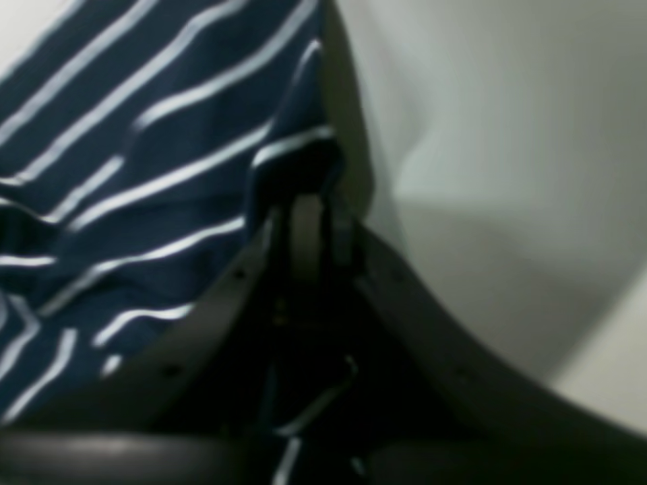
Prompt: Does point [415, 139] fall at a range of less than 7 inches from the camera? Write 1 for yes and 0 for no.
Response: 1

Prompt: Depth of point [350, 245] from the viewer?
Response: about 3.6 inches

Prompt: quick check: point [2, 42] or point [540, 289] closer to cam?
Response: point [540, 289]

Prompt: Point [540, 148] from point [350, 245], distance?
Response: about 2.6 inches

